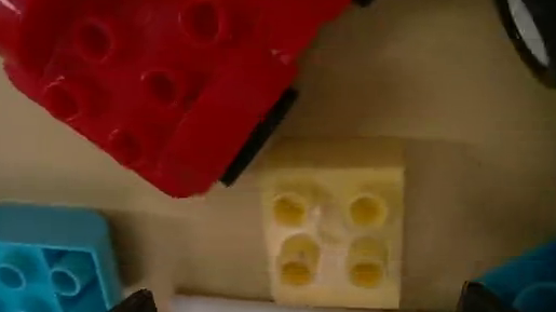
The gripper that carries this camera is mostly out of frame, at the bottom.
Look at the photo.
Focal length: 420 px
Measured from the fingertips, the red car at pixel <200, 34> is 63mm away.
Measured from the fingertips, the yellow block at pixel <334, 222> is 21mm away.
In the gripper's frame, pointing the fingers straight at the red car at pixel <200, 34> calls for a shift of 20mm to the left and 59mm up.
